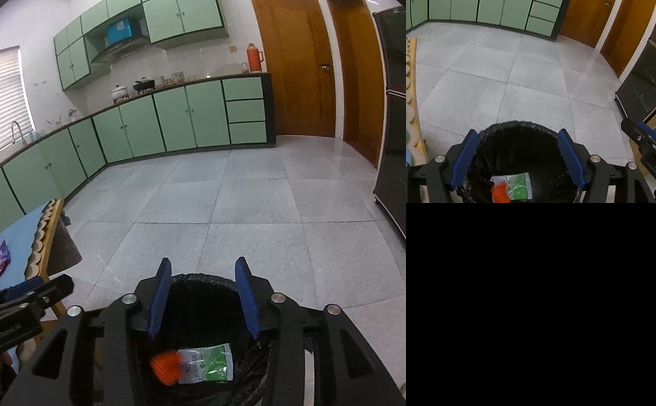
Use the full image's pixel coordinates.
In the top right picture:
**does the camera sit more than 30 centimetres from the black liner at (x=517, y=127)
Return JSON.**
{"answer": true}

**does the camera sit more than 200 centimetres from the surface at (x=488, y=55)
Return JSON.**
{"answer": false}

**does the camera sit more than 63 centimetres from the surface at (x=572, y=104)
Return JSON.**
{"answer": true}

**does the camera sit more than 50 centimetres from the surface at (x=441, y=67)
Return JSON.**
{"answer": true}

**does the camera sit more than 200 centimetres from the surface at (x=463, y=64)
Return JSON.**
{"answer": false}

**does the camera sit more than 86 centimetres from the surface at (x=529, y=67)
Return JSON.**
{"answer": true}

